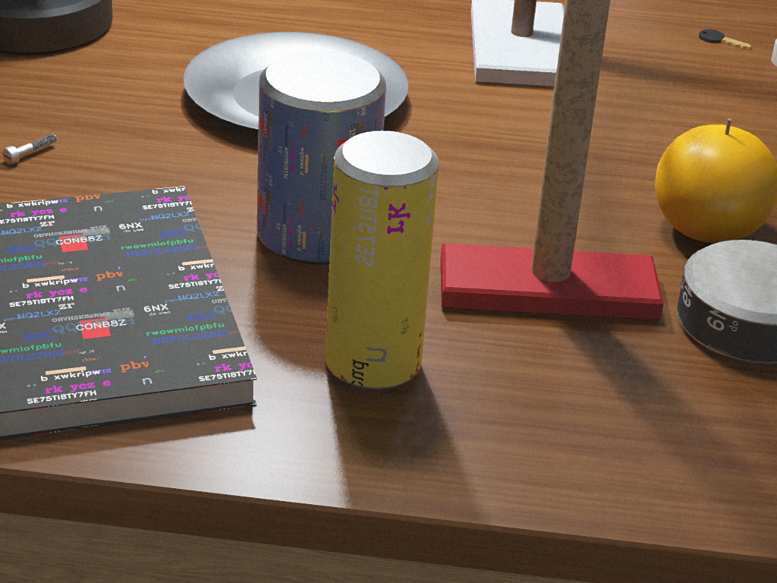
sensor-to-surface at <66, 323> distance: 87 cm
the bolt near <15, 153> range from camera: 104 cm
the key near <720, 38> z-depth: 127 cm
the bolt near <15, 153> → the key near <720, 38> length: 56 cm
